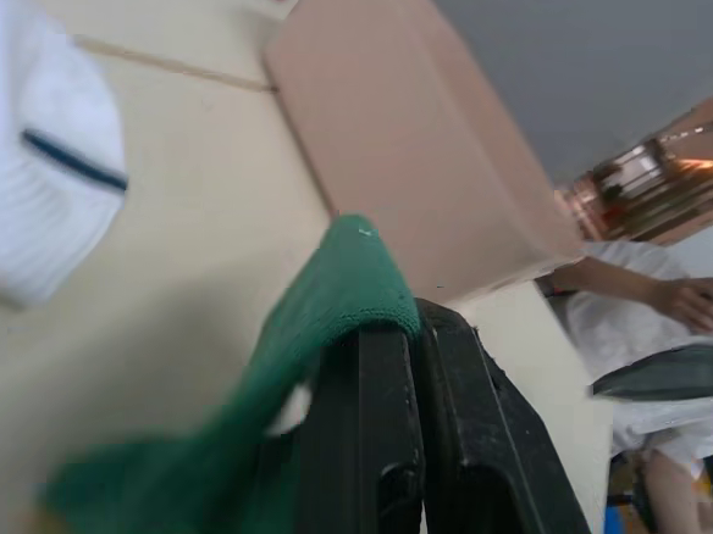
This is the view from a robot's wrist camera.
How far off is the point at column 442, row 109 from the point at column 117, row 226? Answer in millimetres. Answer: 160 millimetres.
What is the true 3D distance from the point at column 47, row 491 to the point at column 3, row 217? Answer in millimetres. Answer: 78 millimetres.
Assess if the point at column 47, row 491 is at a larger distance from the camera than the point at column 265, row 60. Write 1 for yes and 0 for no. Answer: 0
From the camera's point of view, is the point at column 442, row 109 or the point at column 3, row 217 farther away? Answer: The point at column 442, row 109.
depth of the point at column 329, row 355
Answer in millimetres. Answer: 71 millimetres.
